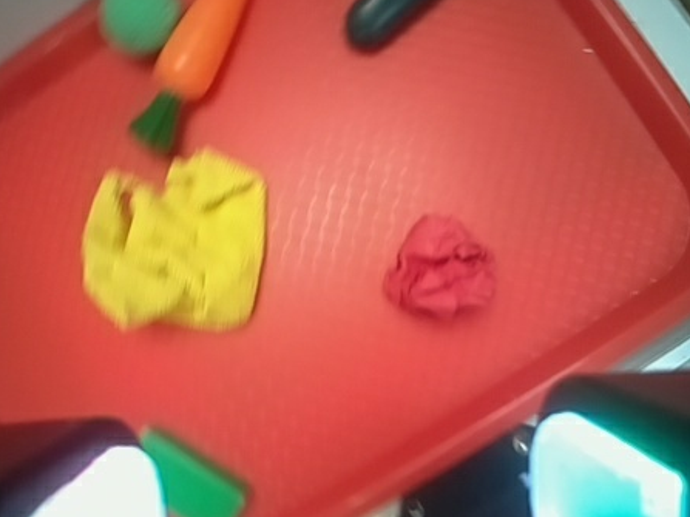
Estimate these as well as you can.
Prompt: Is the gap between the camera and point (223, 280) smaller than 60 cm? Return a boolean.
Response: true

Prompt: Taking 10 cm as the threshold, is point (104, 45) beyond it from the camera? Return a boolean.
Response: true

Prompt: Please tell me the depth of point (108, 196) as seen from the camera. [centimeters]
Response: ~26.5 cm

Prompt: Could you estimate how far point (314, 374) is from the camera (centimeters)?
Response: ~26.1 cm

